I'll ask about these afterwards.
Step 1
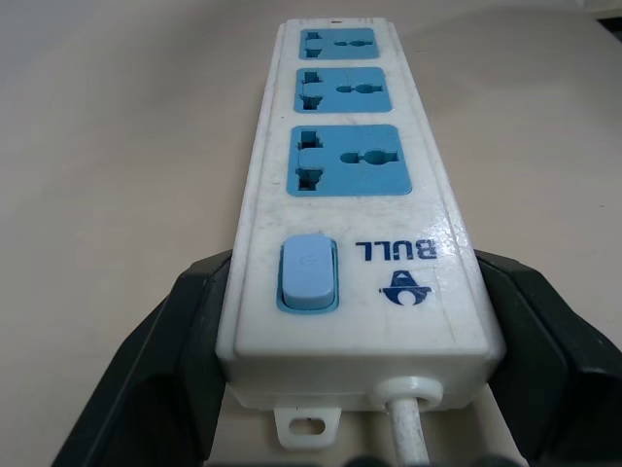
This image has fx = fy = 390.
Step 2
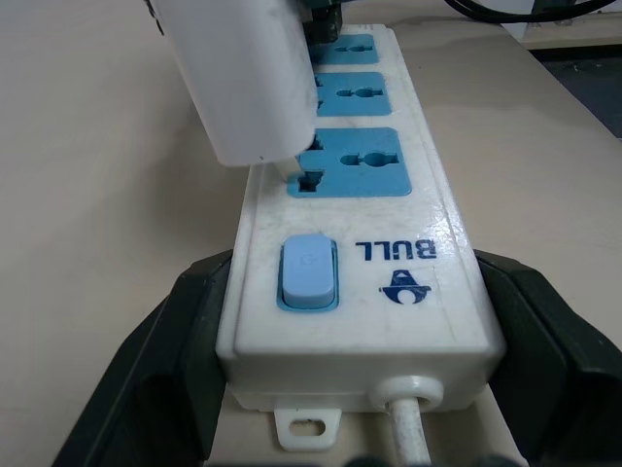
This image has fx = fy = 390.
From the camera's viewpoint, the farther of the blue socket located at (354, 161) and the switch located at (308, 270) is the blue socket.
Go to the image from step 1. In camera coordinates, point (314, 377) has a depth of 75 mm.
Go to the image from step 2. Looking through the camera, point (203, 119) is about 79 mm away.
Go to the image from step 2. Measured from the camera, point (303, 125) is 86 mm away.
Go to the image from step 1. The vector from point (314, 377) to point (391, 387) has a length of 15 mm.
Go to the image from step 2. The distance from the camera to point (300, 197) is 101 mm.
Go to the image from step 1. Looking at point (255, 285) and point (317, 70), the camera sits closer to point (255, 285).
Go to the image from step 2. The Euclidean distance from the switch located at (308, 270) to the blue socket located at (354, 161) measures 47 mm.
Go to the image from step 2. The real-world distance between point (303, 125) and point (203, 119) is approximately 22 mm.
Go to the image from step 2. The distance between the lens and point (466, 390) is 82 mm.
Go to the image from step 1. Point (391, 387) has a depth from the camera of 74 mm.
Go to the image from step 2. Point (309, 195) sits 102 mm from the camera.
